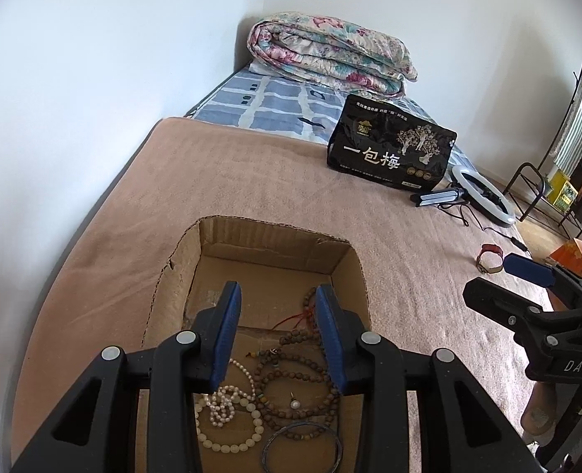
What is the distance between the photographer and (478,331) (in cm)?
28.8

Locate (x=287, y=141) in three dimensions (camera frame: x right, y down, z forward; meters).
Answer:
(-0.006, -0.192, 0.492)

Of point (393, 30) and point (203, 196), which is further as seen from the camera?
point (393, 30)

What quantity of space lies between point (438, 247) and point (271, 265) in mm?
296

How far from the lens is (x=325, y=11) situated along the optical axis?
995mm

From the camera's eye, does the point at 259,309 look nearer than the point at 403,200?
Yes

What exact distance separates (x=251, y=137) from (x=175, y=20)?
0.310 meters

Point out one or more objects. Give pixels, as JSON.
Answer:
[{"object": "wooden floor", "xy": [541, 233]}, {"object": "dark metal rack", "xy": [542, 188]}]

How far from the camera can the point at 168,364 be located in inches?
2.46

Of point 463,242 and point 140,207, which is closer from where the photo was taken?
point 140,207

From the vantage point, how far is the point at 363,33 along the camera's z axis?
2.486ft

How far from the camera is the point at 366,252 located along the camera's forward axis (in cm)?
34.8

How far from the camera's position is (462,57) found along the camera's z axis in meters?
1.063

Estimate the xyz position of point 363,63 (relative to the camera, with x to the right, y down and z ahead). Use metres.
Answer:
(0.314, -0.710, 0.853)

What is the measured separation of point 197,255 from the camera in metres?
0.261

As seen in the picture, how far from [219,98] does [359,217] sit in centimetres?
56.2

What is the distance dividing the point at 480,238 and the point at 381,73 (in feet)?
2.693

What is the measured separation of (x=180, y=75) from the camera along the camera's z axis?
45.6 centimetres
